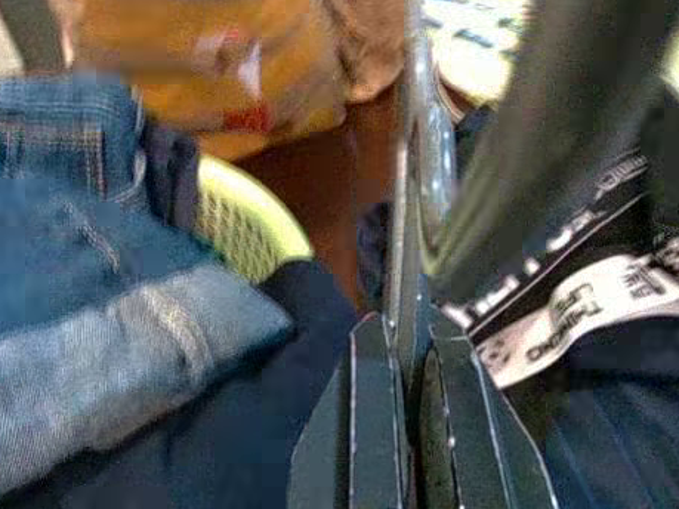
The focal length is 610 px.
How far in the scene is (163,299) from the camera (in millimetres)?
258

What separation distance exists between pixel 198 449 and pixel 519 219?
21.0 centimetres

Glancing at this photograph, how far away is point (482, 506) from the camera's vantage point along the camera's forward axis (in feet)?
0.210

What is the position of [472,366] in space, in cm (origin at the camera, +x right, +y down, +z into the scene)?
(1.8, 1.6, 8.3)

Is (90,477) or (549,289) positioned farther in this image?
(549,289)

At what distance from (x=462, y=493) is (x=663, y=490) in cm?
29.7

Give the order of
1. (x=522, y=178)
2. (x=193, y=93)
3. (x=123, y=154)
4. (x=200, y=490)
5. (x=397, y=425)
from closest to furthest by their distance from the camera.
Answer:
1. (x=522, y=178)
2. (x=397, y=425)
3. (x=200, y=490)
4. (x=123, y=154)
5. (x=193, y=93)

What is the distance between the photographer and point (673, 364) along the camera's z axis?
0.330 meters

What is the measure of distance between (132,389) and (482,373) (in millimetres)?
184

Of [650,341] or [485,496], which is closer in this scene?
[485,496]

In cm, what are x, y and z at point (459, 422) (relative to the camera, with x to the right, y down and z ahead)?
(1.5, 2.1, 7.3)

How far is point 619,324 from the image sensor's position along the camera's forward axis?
1.078 ft

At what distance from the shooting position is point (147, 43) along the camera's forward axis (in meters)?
0.362

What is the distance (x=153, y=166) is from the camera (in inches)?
12.75

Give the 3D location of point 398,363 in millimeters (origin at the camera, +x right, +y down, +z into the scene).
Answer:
(9, 16, 87)

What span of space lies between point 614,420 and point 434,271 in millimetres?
309

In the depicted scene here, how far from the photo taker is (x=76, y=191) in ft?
0.994

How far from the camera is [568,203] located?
5.5cm

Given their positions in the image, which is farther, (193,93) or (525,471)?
(193,93)

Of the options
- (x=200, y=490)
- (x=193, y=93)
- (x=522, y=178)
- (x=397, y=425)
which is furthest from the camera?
(x=193, y=93)

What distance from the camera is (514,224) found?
0.058 m

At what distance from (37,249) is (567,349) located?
272 mm

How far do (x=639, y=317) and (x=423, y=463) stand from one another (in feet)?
0.953
